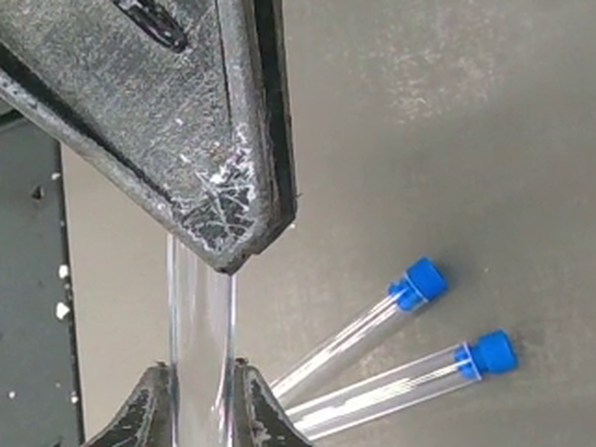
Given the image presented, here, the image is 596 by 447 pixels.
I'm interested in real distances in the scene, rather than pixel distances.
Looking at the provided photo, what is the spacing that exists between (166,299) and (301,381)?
66 mm

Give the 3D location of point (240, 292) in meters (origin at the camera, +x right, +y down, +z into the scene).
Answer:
(-0.022, 0.026, 0.277)

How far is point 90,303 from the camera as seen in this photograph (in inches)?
11.75

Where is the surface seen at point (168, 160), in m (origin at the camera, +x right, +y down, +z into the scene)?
(-0.021, -0.010, 0.117)

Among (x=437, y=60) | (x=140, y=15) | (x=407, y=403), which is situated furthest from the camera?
(x=437, y=60)

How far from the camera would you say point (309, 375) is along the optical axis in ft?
0.849

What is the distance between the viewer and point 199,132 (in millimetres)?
116

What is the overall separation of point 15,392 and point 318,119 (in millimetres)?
171

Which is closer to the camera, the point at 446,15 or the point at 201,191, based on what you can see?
the point at 201,191

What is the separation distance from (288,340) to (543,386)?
0.286ft

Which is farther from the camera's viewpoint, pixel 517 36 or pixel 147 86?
pixel 517 36

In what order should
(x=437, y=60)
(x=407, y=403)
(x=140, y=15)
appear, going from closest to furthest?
(x=140, y=15) < (x=407, y=403) < (x=437, y=60)

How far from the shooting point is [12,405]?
0.297m

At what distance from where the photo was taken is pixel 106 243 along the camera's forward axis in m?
0.302

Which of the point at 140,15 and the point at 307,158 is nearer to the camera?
the point at 140,15

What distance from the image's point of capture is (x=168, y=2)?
0.372ft

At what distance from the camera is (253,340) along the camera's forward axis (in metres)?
0.270

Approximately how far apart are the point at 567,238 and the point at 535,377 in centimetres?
4.6

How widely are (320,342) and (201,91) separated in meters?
0.161

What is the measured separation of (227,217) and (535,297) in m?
0.154

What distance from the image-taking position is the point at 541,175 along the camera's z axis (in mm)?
250

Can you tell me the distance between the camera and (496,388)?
239 mm

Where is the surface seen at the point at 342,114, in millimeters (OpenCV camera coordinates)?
(16, -40, 280)
